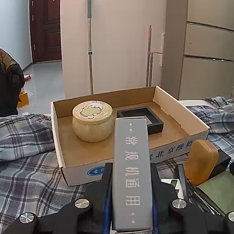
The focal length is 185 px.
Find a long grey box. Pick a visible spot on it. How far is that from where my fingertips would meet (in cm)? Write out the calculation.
Where the fingertips would meet: pixel (129, 168), depth ≈ 13.1 cm
Long grey box: pixel (131, 176), depth ≈ 9.0 cm
Forward = object depth − fingertip depth = 9.0 − 13.1 = -4.1 cm
Right of the fingertips ≈ 0.1 cm
Down from the fingertips ≈ -0.7 cm
Total distance = √(forward² + right² + down²) = √((-4.1)² + 0.1² + (-0.7)²) = 4.2 cm
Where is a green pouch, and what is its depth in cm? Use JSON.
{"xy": [229, 197], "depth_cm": 20.6}
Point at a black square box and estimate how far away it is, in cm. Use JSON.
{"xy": [156, 126], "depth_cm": 33.5}
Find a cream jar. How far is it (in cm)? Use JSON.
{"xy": [92, 122], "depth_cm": 28.7}
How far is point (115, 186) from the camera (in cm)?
8.7
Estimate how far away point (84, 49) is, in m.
1.529
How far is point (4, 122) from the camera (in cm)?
28.8
